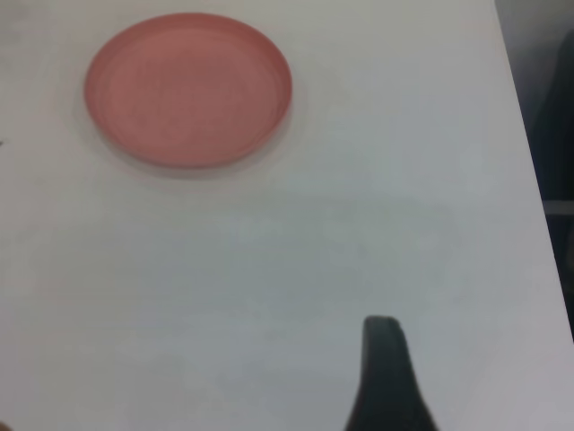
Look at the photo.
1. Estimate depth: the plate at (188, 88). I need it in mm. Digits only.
566
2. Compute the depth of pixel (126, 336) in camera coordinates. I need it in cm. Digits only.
43.1
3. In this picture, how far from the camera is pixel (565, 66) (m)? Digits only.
0.921
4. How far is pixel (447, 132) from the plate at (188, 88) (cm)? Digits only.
26.9
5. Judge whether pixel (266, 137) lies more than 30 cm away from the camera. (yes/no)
yes
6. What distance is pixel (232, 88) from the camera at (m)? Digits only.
0.569
